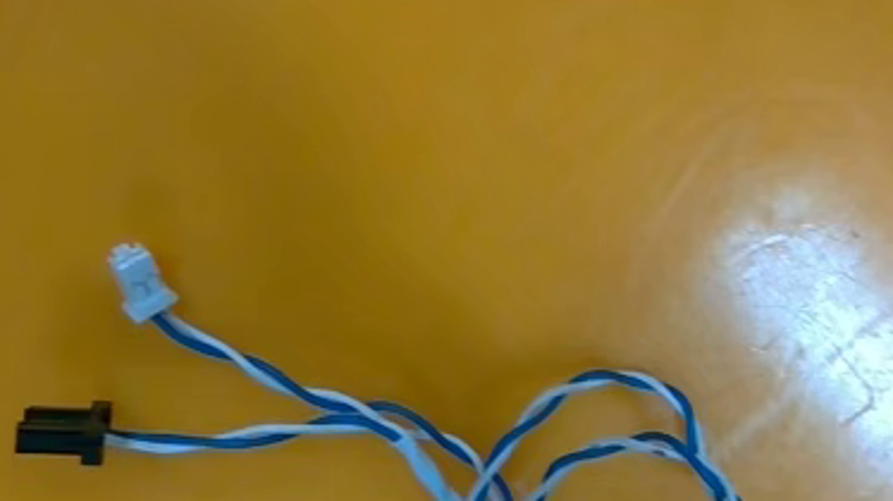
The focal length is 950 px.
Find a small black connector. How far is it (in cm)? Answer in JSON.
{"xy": [39, 428], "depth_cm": 12.1}
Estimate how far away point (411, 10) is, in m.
0.118
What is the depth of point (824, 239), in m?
0.132
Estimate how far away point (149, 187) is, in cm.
12.0
